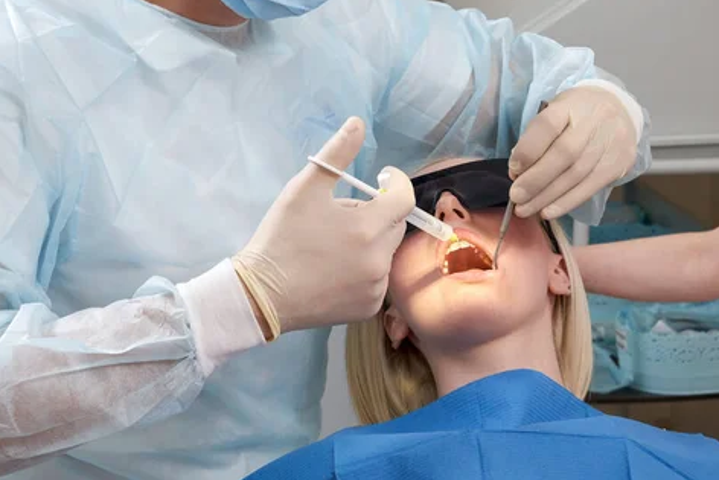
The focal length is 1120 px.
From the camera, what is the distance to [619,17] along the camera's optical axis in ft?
7.19

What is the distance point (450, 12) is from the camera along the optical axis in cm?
157

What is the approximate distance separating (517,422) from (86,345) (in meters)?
0.54

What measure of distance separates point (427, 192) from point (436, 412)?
0.29 m

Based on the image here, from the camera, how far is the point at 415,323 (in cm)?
147

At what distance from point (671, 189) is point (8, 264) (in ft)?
6.61

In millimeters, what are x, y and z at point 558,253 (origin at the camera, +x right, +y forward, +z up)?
(284, 1597, -20)

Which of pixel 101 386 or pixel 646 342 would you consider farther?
pixel 646 342

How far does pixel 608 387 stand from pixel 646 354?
0.11 meters

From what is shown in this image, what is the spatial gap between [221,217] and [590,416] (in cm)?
52

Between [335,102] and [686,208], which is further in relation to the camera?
[686,208]

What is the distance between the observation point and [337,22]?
1428mm

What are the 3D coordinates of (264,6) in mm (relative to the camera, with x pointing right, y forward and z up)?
(-102, 1208, 249)

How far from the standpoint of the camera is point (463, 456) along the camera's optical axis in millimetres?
1312

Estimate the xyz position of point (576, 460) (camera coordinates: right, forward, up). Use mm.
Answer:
(255, 1311, -260)

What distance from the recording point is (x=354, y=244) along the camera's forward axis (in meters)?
1.19

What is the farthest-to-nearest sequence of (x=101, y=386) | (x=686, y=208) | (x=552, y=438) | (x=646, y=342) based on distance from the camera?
(x=686, y=208) → (x=646, y=342) → (x=552, y=438) → (x=101, y=386)

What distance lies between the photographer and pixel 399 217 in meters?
1.23

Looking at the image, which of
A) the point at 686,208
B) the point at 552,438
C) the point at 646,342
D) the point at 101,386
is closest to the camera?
the point at 101,386

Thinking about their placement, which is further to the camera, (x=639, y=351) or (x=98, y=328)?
(x=639, y=351)

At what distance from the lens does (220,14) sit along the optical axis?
130 centimetres

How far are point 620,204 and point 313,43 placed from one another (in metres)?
1.54

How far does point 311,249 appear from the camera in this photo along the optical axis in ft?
3.83
